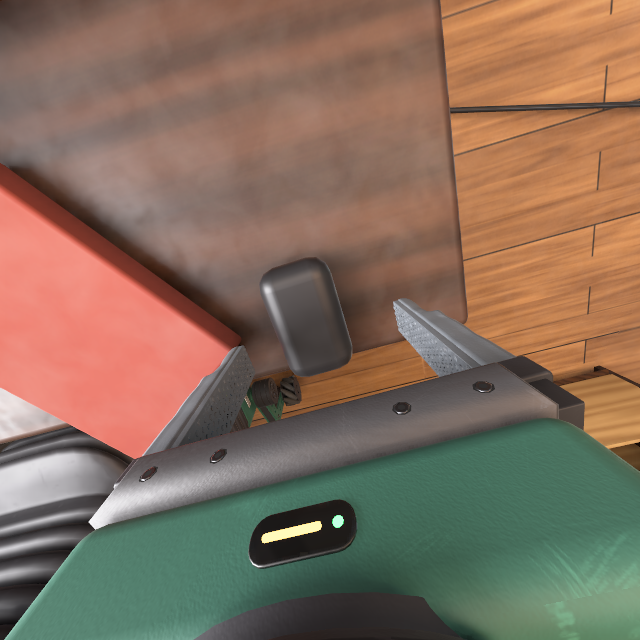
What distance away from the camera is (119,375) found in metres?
0.216

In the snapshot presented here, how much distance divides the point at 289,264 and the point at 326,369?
0.092 metres

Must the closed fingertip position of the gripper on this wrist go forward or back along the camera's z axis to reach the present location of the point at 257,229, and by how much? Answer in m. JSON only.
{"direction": "forward", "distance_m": 0.024}

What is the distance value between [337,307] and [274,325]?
5.3 centimetres

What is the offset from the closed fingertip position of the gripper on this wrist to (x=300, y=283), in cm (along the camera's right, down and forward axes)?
(-1.6, -4.0, 0.4)

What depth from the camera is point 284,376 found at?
112.4 centimetres

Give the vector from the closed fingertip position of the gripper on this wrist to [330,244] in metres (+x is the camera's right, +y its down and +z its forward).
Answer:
(0.008, -0.077, 0.029)

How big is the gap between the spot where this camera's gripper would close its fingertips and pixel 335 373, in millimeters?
967

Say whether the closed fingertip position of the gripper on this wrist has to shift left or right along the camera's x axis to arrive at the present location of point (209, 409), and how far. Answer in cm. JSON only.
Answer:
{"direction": "left", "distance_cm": 5.4}

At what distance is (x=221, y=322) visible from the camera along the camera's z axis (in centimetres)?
23.5

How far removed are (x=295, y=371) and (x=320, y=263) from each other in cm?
9.3

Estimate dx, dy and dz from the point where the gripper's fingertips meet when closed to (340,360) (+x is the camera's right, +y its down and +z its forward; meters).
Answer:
(0.016, 0.021, 0.028)

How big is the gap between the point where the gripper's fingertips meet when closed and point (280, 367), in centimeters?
8.5

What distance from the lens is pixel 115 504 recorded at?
63mm

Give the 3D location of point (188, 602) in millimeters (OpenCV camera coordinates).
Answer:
(-20, 44, 39)

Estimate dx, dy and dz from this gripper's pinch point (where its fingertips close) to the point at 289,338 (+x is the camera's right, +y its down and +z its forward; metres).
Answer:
(-0.026, 0.002, 0.019)

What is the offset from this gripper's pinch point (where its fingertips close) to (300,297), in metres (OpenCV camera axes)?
(-0.016, -0.030, 0.008)

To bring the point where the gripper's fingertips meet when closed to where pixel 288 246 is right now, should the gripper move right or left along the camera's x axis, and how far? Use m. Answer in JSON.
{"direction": "left", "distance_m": 0.028}

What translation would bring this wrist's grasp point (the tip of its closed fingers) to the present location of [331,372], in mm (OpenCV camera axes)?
(50, 218, 937)

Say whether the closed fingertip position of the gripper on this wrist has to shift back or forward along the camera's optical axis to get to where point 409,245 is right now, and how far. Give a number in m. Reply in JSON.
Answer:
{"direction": "forward", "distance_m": 0.030}
